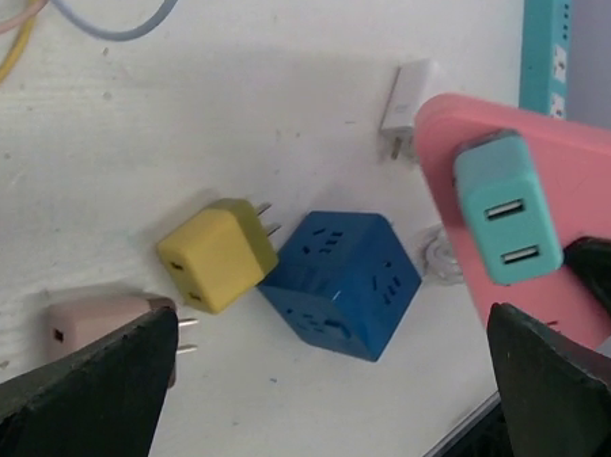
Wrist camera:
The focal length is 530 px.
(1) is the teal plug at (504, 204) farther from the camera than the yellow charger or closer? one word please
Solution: closer
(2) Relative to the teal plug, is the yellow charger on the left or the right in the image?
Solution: left
